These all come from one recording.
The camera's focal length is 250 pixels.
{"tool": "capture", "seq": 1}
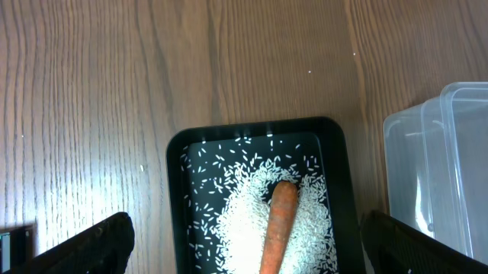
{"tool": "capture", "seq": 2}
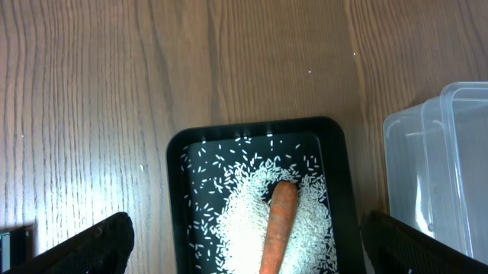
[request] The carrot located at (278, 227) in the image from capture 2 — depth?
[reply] Estimated at 258 millimetres.
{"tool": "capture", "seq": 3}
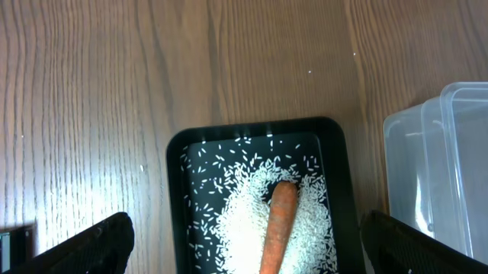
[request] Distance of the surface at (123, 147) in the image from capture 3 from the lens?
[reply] Roughly 267 millimetres from the viewpoint.
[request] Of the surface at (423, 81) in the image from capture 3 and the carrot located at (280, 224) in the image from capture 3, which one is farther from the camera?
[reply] The surface at (423, 81) in the image from capture 3.
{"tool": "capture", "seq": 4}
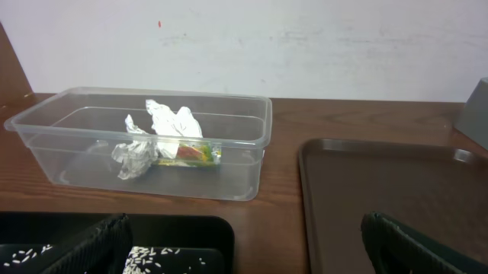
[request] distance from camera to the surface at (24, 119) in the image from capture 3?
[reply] Somewhere near 254 millimetres.
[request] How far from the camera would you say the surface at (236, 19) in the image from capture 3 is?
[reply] Around 309 millimetres.
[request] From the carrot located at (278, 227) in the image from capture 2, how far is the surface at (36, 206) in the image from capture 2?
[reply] I get 245 millimetres.
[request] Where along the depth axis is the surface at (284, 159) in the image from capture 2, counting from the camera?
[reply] The camera is 293 millimetres from the surface at (284, 159) in the image from capture 2.
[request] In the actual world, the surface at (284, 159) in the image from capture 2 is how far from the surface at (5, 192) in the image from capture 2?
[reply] Approximately 289 millimetres.
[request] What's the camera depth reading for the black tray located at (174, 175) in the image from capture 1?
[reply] Its depth is about 251 millimetres.
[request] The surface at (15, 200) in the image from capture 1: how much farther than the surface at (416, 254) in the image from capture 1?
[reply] Estimated 179 millimetres.
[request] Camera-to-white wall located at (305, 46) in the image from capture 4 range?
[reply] Depth: 552 millimetres.
